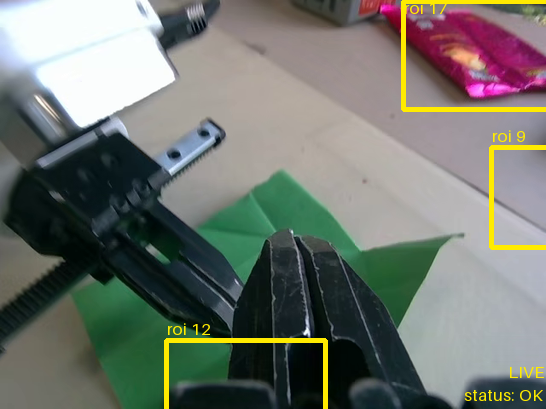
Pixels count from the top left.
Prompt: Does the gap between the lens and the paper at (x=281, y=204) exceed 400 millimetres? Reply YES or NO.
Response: NO

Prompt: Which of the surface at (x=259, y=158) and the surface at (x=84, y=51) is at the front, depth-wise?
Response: It looks like the surface at (x=84, y=51) is nearer.

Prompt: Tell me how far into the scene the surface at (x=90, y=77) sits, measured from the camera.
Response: Close to 84 millimetres.

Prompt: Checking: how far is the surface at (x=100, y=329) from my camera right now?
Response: Roughly 148 millimetres.

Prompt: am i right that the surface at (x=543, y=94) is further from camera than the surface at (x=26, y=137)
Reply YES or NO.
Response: YES

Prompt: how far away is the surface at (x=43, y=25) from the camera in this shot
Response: 76 millimetres from the camera.

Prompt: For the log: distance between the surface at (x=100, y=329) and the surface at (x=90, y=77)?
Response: About 114 millimetres, straight-line.

